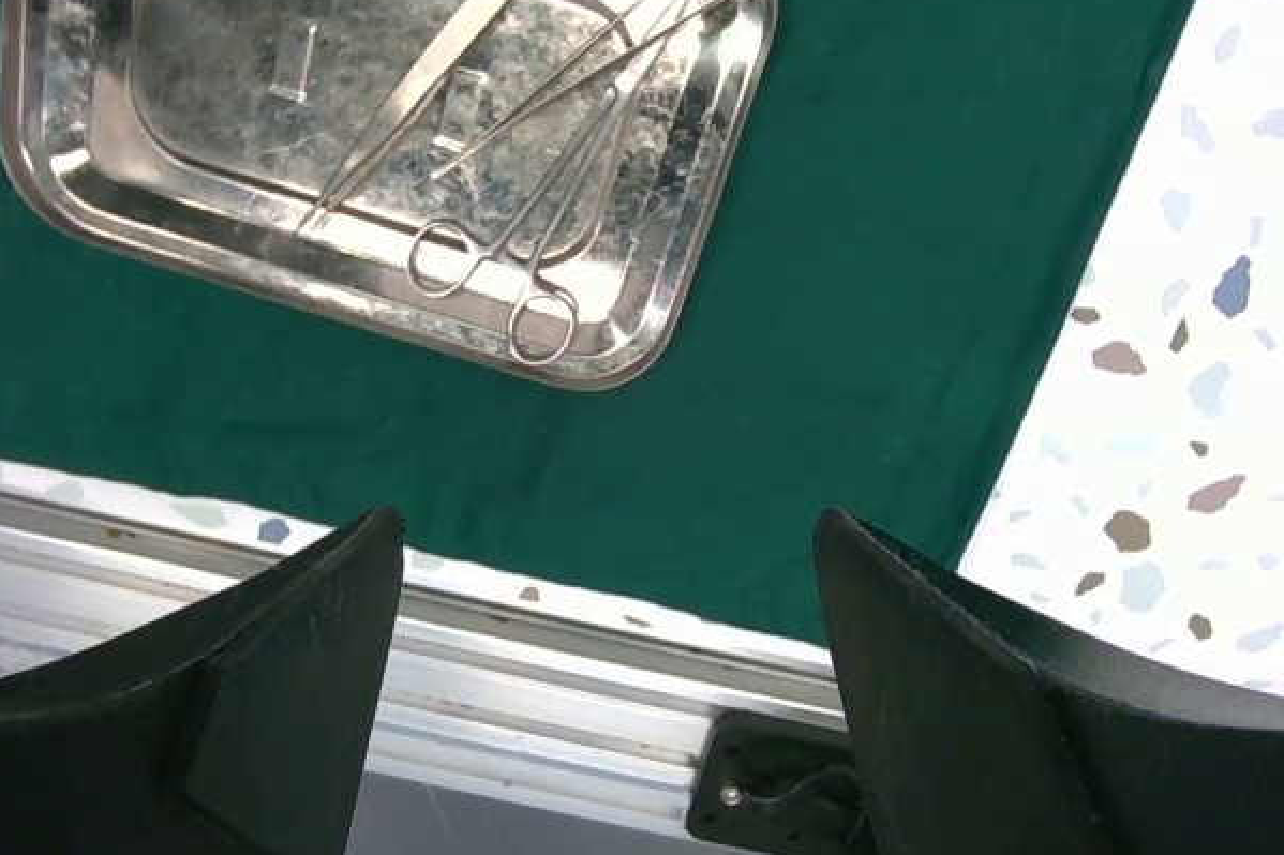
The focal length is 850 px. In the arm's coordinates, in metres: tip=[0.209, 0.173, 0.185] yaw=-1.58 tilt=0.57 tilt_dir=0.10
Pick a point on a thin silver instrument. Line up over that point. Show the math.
Thin silver instrument: pixel (485, 3)
Going straight down, the gripper lands at: (644, 337)
Offset right in the image ≈ -0.054 m
Offset up in the image ≈ 0.113 m
Image right, in the arm's axes = (cos(yaw), sin(yaw)) = (cos(-1.58), sin(-1.58)) = (-0.009, -1.000)
Image up, in the arm's axes = (-sin(yaw), cos(yaw)) = (1.000, -0.009)
Move = offset right · image right + offset up · image up = -0.054 · (-0.009, -1.000) + 0.113 · (1.000, -0.009) = (0.113, 0.053) m
New position = tip + move = (0.209, 0.173) + (0.113, 0.053) = (0.322, 0.226) m
Length of the move = √(0.113² + 0.053²) = 0.125 m
Lined up before moving (within 0.02 m)? 0.125 ≥ 0.02, so no
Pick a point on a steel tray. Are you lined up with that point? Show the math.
Steel tray: pixel (204, 50)
Going straight down, the gripper lands at: (644, 337)
Offset right in the image ≈ -0.152 m
Offset up in the image ≈ 0.100 m
Image right, in the arm's axes = (cos(yaw), sin(yaw)) = (cos(-1.58), sin(-1.58)) = (-0.009, -1.000)
Image up, in the arm's axes = (-sin(yaw), cos(yaw)) = (1.000, -0.009)
Move = offset right · image right + offset up · image up = -0.152 · (-0.009, -1.000) + 0.100 · (1.000, -0.009) = (0.101, 0.151) m
New position = tip + move = (0.209, 0.173) + (0.101, 0.151) = (0.310, 0.324) m
Length of the move = √(0.101² + 0.151²) = 0.182 m
Lined up (within 0.02 m)? 0.182 ≥ 0.02, so no
